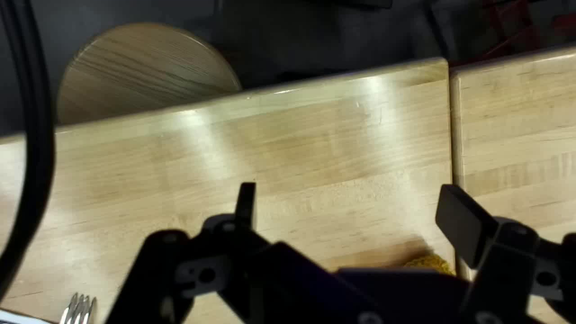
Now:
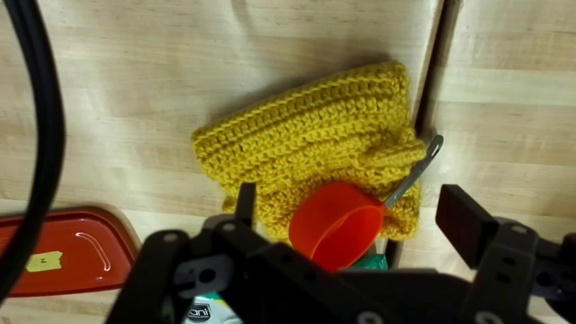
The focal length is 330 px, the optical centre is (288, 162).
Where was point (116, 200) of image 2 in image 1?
out of view
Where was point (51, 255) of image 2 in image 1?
out of view
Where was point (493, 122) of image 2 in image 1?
hidden
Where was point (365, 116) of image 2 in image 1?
hidden
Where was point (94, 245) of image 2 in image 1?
out of view
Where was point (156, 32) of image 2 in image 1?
hidden
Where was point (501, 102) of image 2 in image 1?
hidden
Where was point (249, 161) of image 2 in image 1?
out of view
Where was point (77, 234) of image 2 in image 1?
out of view
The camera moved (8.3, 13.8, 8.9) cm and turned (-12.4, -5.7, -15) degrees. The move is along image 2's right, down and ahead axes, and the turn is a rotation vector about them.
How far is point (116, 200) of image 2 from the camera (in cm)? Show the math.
In image 1: out of view, so can't triangulate
Depth ~ 35.1 cm
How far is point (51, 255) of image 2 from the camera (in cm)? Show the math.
In image 1: out of view, so can't triangulate
Depth ~ 37.6 cm
